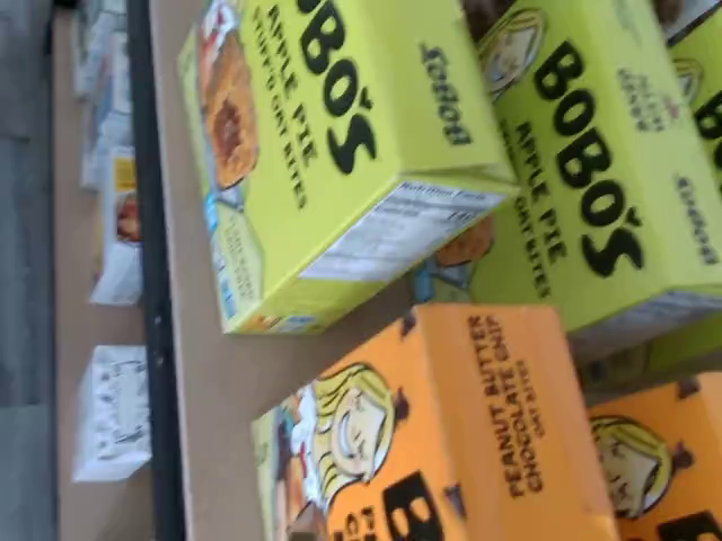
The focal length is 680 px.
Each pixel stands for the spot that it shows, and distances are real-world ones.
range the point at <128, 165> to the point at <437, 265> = 58.2cm.
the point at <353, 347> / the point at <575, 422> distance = 16.5cm.
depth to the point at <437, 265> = 34.5cm.
